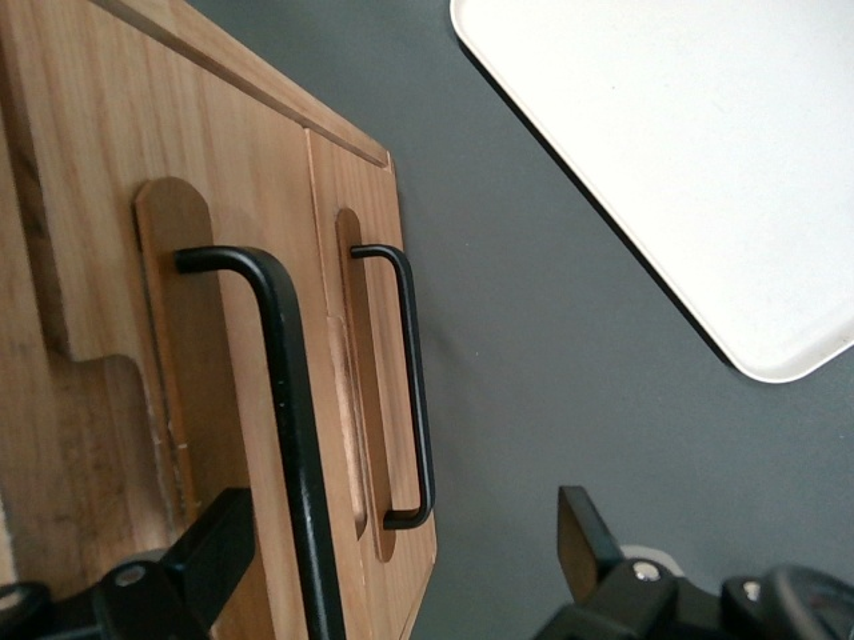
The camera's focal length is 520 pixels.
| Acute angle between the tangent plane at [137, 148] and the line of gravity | 1 deg |
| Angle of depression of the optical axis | 75 deg |
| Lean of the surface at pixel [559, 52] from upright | 89 deg |
